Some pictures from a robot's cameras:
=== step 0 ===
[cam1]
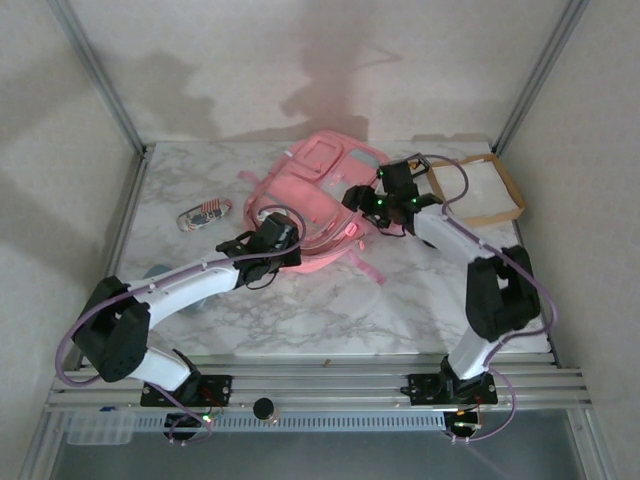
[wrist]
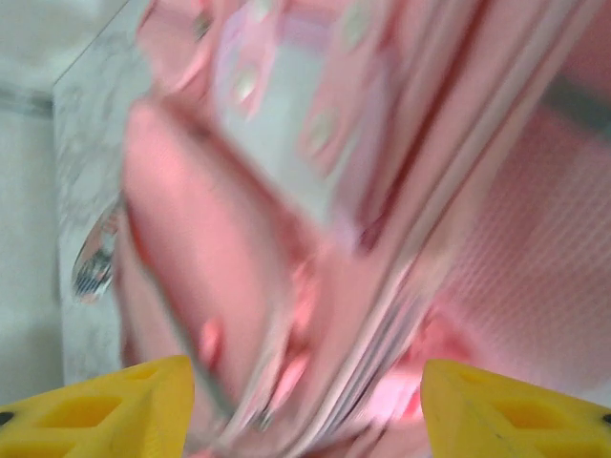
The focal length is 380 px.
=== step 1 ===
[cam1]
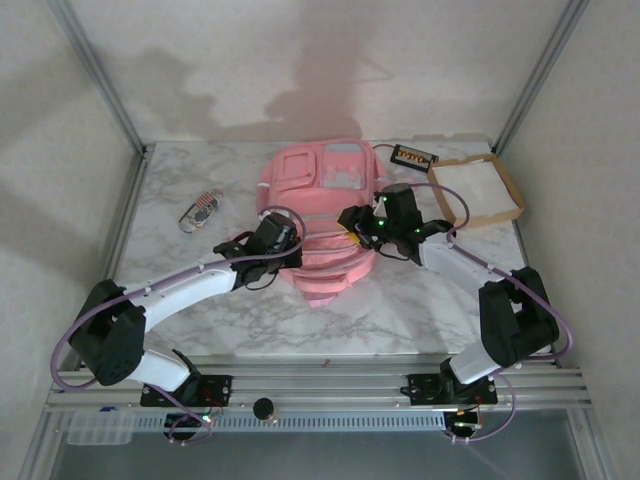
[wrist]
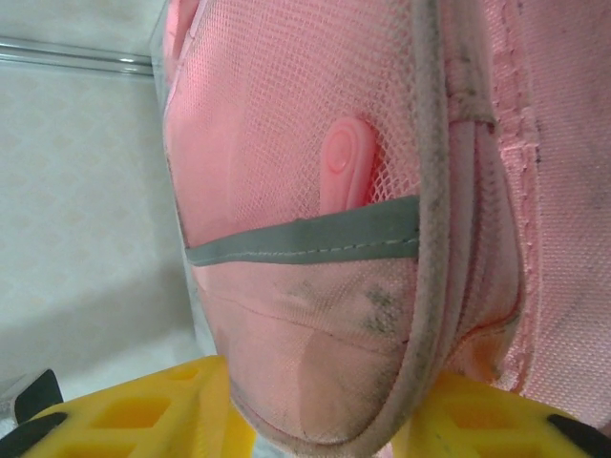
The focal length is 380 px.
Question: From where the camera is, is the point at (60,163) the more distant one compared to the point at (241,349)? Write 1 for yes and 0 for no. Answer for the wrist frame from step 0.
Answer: 1

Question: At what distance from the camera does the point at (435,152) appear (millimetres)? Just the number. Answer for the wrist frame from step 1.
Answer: 60

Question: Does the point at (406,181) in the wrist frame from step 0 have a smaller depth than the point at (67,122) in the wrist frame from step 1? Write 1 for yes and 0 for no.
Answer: 1

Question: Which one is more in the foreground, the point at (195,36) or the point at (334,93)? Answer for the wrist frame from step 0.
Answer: point at (334,93)

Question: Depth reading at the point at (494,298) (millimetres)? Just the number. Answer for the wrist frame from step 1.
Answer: 71

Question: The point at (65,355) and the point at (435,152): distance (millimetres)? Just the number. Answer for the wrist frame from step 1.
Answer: 717

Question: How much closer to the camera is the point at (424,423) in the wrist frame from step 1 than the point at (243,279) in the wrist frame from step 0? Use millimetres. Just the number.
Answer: 93

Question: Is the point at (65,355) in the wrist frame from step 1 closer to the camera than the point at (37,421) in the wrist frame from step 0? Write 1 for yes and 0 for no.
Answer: 0

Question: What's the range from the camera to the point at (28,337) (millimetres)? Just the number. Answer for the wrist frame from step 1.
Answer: 582

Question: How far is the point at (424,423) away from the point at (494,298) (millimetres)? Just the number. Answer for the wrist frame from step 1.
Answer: 26

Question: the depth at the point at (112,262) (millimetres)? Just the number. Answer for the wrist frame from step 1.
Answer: 664

